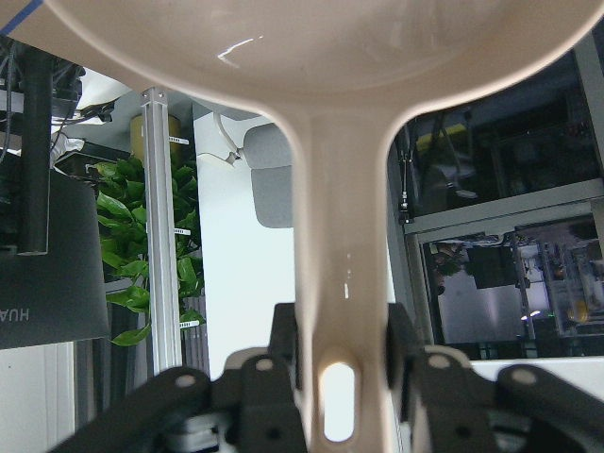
Question: Say whether point column 461, row 372 sits closer to the lens than point column 377, row 159 does.
Answer: yes

Question: Check whether point column 517, row 376 lies at a greater depth than point column 174, row 24.
Answer: no

Question: Give me the range from the camera to point column 162, row 409. [inches]
Answer: 3.5 in

Question: What's the distance to point column 220, row 403 from the camera position (inches)?
Answer: 3.8 in

Question: Using depth, how far is point column 120, row 429 from point column 377, row 159 (inches)?
Answer: 3.9 in

Question: I want to know how far point column 120, row 429 is from the camera. [inches]
Answer: 3.3 in

